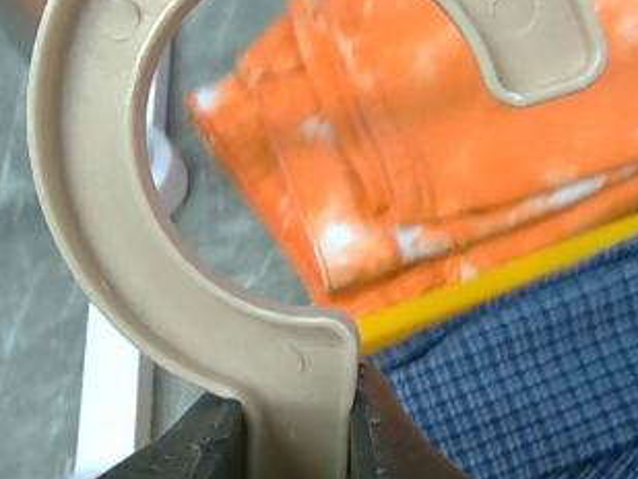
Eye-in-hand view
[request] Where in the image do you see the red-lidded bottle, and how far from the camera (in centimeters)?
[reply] not in the image
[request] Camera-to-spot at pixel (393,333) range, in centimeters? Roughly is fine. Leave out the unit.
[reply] 35
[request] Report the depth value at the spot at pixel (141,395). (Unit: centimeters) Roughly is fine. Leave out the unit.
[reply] 39
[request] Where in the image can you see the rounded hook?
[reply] (129,21)
